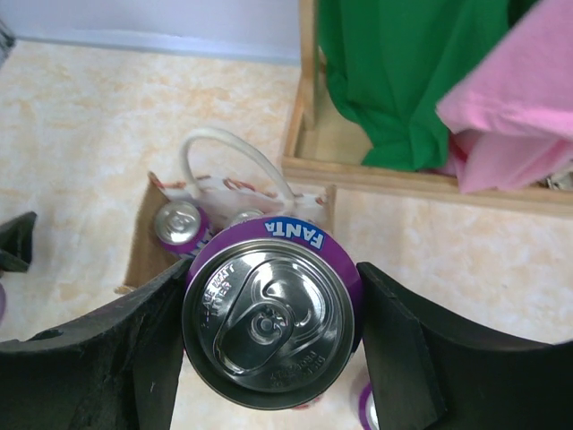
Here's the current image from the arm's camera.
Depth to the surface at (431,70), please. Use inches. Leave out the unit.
14.3
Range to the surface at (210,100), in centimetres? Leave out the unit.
61.8
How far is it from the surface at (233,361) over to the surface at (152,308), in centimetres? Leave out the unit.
3.0
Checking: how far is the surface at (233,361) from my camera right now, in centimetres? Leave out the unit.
10.7
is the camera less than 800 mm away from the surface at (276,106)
Yes
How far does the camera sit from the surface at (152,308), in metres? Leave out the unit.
0.095
